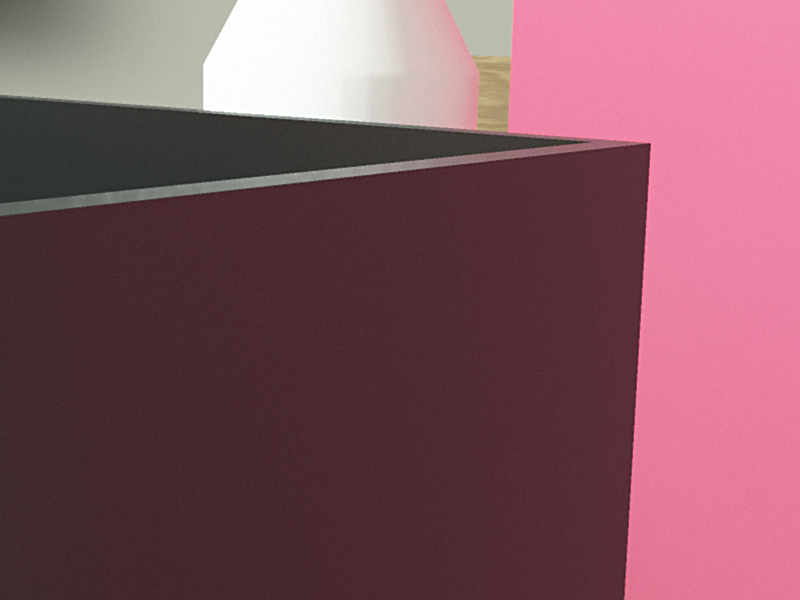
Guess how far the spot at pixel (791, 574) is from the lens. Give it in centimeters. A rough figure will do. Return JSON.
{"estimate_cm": 71}
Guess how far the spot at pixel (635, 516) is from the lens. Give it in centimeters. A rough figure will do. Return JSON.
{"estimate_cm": 82}
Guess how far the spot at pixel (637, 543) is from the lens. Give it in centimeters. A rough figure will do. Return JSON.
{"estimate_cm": 82}
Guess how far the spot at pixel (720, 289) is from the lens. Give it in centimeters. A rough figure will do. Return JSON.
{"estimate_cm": 74}
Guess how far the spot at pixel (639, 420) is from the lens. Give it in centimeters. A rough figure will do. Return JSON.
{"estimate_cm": 82}
